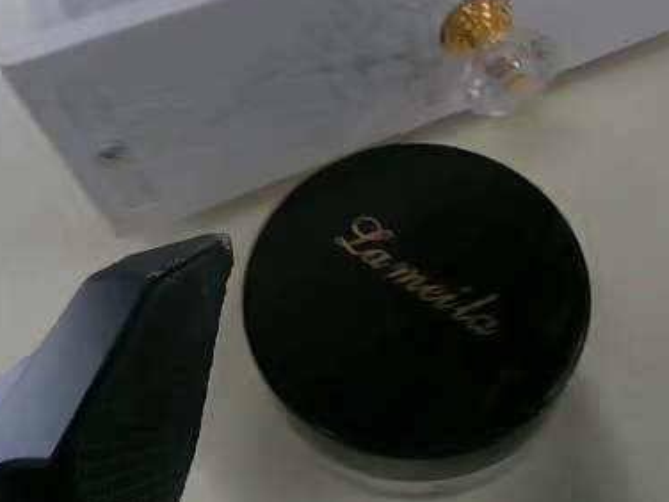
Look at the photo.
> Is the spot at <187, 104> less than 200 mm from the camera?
Yes
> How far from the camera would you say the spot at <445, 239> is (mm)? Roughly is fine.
Roughly 105 mm
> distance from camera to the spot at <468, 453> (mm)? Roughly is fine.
Roughly 99 mm
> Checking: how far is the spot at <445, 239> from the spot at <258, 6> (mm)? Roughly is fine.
Roughly 45 mm
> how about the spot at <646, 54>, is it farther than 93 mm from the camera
Yes
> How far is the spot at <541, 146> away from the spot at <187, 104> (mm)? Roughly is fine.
Roughly 76 mm
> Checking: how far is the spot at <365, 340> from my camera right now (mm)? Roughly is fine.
Roughly 105 mm
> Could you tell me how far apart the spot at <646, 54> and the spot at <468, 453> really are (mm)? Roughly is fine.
Roughly 110 mm
